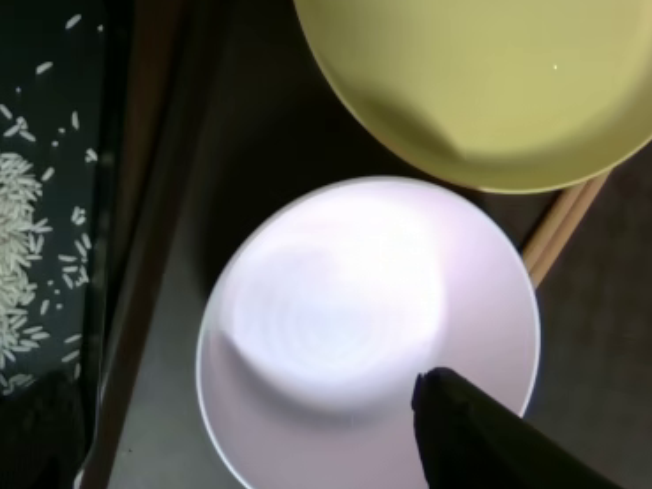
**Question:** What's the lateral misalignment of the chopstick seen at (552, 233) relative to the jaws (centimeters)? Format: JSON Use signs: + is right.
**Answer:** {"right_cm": 13.4}

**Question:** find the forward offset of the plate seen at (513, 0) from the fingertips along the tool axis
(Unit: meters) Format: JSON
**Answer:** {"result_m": 0.177}

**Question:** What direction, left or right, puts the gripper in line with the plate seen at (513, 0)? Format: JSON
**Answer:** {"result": "right"}

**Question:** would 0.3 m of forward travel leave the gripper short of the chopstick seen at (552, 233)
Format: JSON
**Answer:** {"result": false}

